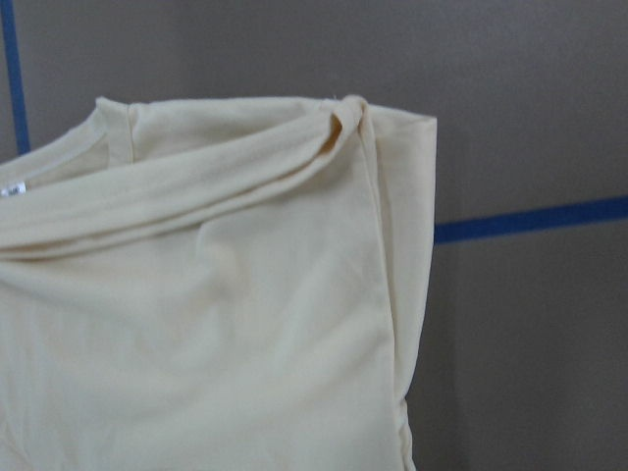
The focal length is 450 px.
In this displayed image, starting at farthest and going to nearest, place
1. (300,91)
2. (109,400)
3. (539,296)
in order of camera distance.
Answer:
(109,400) → (300,91) → (539,296)

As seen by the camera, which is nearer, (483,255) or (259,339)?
(483,255)

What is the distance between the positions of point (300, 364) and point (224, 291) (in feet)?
0.186

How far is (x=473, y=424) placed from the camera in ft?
0.713

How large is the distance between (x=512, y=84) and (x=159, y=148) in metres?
0.187

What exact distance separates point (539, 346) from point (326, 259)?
0.108m

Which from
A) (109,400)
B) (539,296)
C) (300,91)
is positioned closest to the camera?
(539,296)

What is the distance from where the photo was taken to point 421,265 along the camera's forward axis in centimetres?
22.0

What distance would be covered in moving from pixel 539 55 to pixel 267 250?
0.161 metres

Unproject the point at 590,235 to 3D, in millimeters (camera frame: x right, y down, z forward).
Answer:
(125, 0, 205)

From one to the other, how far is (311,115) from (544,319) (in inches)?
5.85

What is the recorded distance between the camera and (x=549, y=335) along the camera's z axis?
0.209 meters

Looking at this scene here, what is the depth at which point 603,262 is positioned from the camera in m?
0.204

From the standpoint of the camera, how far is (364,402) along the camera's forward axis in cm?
22.6

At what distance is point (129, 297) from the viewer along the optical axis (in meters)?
0.263

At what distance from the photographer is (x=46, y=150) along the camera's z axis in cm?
27.8

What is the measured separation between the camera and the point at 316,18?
0.237 metres

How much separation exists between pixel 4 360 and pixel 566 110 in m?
0.351

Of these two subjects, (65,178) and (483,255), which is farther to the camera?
(65,178)

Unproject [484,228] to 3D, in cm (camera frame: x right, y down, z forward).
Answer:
(8.1, -0.3, 21.7)

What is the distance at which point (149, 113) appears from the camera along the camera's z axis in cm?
25.9

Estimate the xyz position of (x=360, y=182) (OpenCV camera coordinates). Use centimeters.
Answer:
(2.2, -2.6, 22.2)
